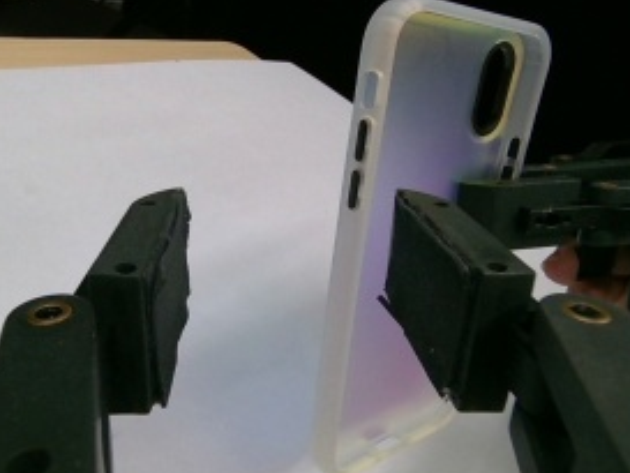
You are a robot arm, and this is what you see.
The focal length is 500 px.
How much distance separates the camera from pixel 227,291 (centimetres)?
That's 28.7 centimetres.
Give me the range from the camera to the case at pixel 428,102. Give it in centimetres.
I'd say 15.5 centimetres.
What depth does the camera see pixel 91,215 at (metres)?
It's roughly 0.285 metres from the lens.
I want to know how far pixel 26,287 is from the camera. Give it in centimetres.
Approximately 23.0 centimetres.
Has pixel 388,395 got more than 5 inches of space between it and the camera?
Yes.
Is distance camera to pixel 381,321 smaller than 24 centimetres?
Yes.
